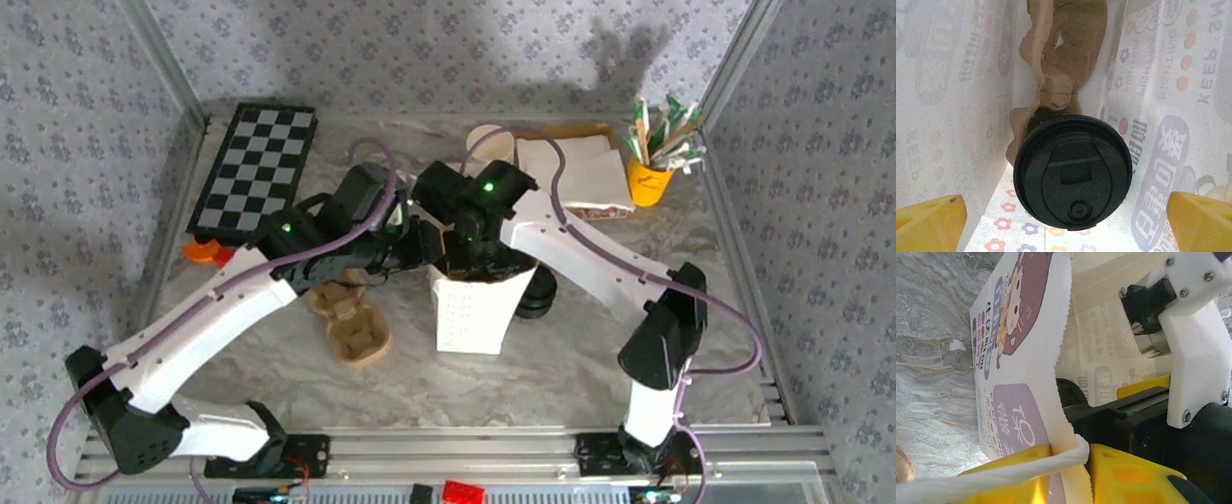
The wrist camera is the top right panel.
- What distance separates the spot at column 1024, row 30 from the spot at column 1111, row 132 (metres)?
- Approximately 0.164 m.
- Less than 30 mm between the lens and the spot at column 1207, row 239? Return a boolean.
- False
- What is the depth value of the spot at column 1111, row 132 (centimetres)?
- It's about 14.1 cm away.
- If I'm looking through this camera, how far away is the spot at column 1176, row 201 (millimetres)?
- Looks like 87 mm.
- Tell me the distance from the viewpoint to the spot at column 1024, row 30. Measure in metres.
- 0.231 m from the camera.
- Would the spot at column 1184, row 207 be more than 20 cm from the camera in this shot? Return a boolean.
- False
